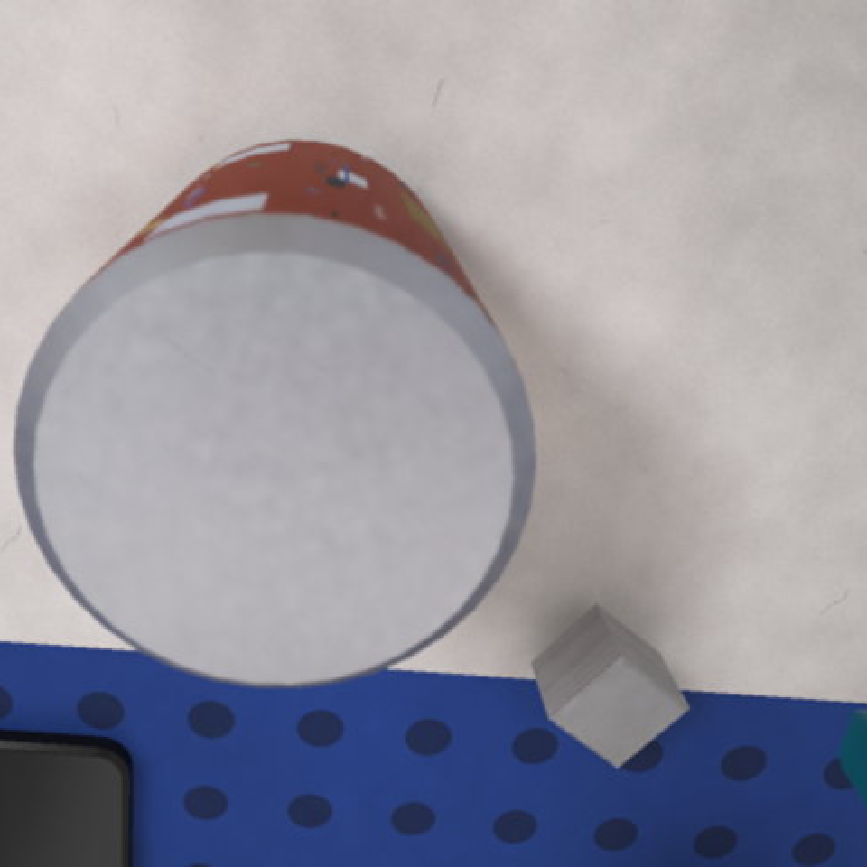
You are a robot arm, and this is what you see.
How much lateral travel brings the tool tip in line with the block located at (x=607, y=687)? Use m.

Looks like 0.06 metres to the right.

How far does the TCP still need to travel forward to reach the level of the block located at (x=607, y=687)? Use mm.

125 millimetres along the approach axis.

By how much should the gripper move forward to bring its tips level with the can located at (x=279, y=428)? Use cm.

The can located at (x=279, y=428): 4 centimetres.

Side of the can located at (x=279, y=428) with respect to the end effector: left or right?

Confirmed: left.

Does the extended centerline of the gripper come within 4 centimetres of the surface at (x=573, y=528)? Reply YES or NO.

NO.

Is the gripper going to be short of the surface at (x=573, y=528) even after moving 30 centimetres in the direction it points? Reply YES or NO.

NO.

